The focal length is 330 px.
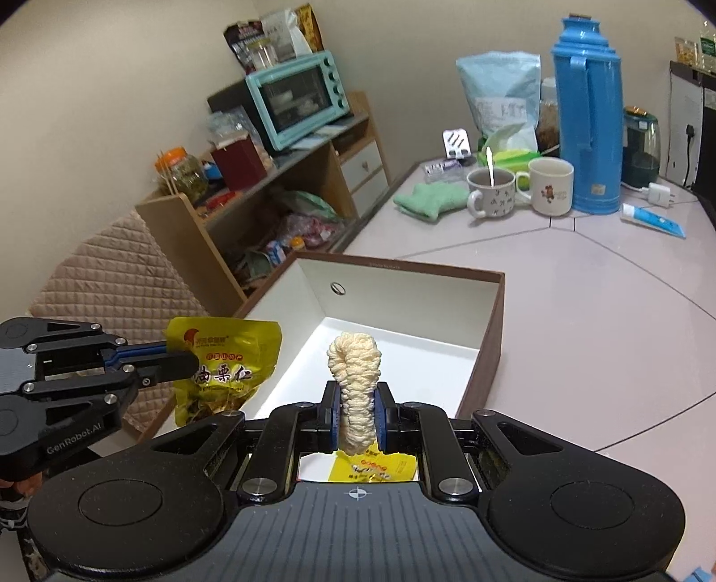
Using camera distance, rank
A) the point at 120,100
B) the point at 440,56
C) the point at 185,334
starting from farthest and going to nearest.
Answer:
1. the point at 440,56
2. the point at 120,100
3. the point at 185,334

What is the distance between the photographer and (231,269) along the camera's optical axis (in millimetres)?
1067

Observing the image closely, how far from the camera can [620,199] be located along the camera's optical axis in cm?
46.7

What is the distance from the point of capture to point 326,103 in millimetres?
1127

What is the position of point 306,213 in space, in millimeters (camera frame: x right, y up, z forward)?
(-183, 360, 1189)

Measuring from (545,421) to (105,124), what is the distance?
50.73 inches

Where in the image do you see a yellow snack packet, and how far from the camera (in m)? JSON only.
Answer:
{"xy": [224, 358], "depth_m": 0.207}

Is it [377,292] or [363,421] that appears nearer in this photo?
[363,421]

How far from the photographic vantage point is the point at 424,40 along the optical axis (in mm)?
887

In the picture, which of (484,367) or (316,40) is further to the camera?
(316,40)

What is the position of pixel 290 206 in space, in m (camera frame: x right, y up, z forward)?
(-0.248, 0.393, 1.202)

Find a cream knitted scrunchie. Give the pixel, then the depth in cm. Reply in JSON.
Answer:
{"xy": [356, 371], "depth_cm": 13.5}

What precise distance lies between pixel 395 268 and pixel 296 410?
25.4 centimetres

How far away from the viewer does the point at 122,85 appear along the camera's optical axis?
27.86 inches

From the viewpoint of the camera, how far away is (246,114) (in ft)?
2.918

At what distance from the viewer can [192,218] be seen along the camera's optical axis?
28.89 inches

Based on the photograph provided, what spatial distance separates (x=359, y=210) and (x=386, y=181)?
0.807 ft

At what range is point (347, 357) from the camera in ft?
0.455

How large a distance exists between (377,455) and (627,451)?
0.832 feet
